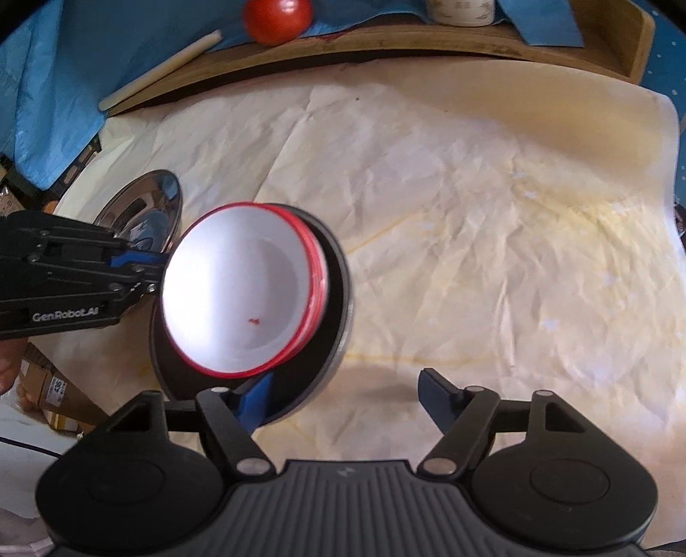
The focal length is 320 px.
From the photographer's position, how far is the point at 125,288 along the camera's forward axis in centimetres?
12.5

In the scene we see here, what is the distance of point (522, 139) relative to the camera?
206mm

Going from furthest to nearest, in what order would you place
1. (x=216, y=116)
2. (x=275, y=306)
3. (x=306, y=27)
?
(x=216, y=116)
(x=306, y=27)
(x=275, y=306)

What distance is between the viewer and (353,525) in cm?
4.2

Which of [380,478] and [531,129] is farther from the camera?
[531,129]

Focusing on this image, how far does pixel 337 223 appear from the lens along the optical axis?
21.4 cm

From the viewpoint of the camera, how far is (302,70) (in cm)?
28.6

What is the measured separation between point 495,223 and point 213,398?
186mm

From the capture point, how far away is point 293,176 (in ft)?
0.793

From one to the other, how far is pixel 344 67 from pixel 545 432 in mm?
348

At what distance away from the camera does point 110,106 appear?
31.8 centimetres

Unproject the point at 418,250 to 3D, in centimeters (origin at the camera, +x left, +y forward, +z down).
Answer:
(-4.4, 19.2, -2.9)

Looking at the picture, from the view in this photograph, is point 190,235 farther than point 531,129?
No

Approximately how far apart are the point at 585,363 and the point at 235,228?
20.6 centimetres

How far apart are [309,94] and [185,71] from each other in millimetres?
173

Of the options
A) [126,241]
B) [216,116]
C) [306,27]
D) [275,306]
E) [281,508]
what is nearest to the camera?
[281,508]

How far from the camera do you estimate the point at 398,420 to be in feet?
0.510

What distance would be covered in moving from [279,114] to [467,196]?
211 millimetres

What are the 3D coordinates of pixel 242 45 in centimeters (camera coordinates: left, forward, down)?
(11.9, 26.4, -28.8)

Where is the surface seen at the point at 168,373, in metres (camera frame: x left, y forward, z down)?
(0.091, 0.141, 0.038)

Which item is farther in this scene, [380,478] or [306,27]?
[306,27]

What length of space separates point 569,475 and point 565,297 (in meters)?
0.144

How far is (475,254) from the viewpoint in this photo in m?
0.182
